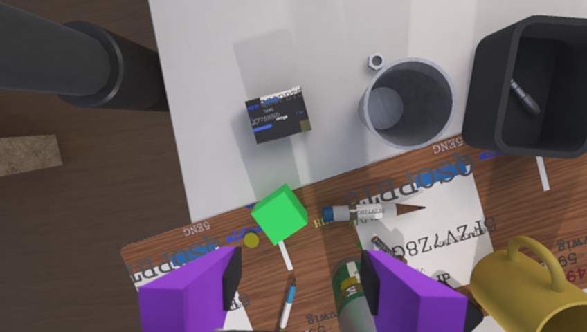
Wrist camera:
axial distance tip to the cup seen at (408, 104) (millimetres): 215
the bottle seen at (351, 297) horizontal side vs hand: right
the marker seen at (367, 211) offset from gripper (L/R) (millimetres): 72 to the right
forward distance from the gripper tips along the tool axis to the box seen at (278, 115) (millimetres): 207
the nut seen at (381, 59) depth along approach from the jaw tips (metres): 0.23
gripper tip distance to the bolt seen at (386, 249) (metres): 0.25
